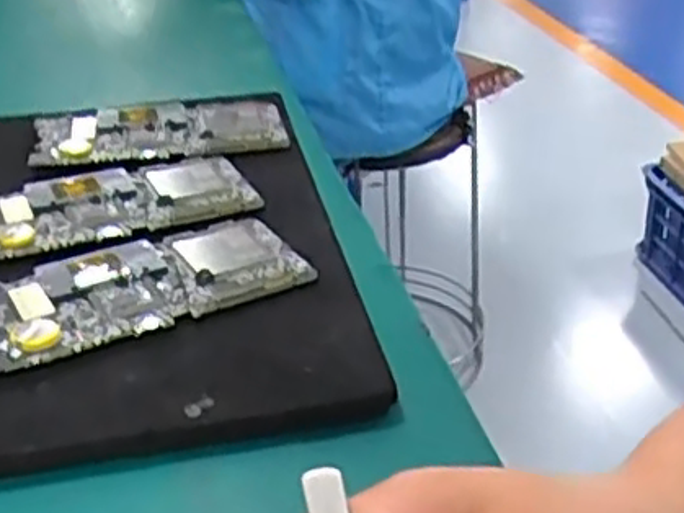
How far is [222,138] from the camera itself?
0.575m

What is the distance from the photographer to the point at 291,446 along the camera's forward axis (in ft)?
1.204

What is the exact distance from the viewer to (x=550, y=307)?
1.736 m

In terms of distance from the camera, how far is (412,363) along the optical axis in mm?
400

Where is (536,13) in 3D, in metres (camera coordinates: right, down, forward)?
(0.497, -0.621, 2.369)

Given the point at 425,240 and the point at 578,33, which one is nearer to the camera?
the point at 425,240

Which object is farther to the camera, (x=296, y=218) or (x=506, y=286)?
(x=506, y=286)

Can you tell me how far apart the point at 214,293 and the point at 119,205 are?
0.338 feet

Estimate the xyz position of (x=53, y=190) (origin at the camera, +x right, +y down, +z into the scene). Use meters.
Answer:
(-0.156, -0.036, 0.510)

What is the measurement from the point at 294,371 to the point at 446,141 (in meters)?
0.860

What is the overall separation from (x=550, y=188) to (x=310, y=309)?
131.1 cm

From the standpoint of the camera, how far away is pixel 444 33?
1128 millimetres

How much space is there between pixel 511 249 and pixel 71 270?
133.5 cm

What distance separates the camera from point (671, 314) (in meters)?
1.517

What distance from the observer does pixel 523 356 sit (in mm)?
1810

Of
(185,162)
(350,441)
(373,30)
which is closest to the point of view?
(350,441)

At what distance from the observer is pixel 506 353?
1.812 metres

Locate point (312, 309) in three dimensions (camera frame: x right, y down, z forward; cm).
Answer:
(-1.3, 2.4, 42.7)

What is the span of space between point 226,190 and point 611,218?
48.82 inches

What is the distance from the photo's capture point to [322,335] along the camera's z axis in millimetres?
411

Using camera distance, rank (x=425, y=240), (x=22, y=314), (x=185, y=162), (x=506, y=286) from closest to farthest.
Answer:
(x=22, y=314) → (x=185, y=162) → (x=425, y=240) → (x=506, y=286)

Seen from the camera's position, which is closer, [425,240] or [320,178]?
[320,178]

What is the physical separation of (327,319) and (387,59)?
2.386ft
